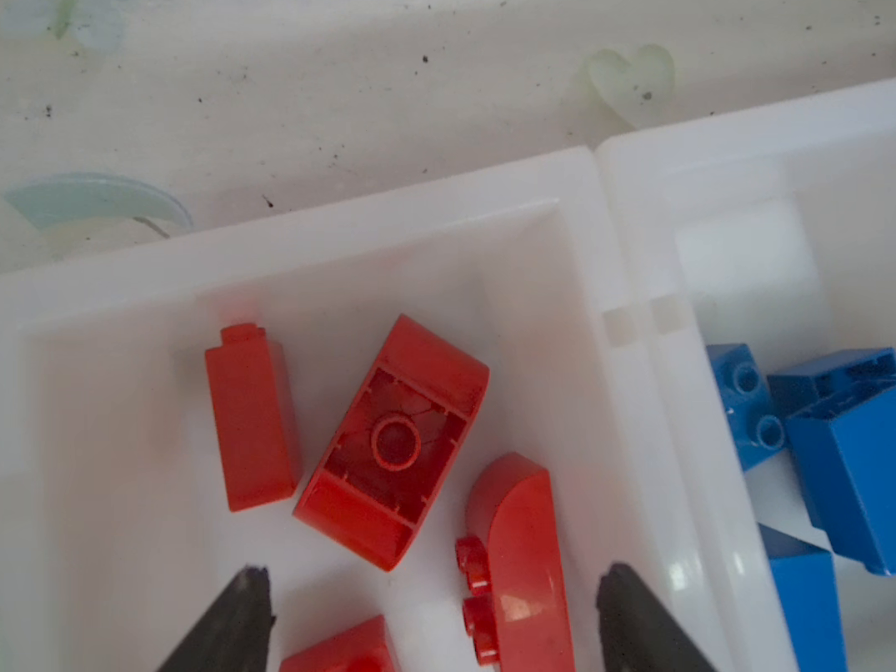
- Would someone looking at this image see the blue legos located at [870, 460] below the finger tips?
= no
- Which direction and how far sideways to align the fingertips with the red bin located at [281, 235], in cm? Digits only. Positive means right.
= -3.0
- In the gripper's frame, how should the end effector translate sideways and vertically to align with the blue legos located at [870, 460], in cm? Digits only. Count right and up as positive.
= (11.7, -2.0)
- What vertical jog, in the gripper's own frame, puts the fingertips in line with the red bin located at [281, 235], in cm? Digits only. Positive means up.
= 4.8
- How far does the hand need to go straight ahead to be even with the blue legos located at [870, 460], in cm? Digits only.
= 5.3
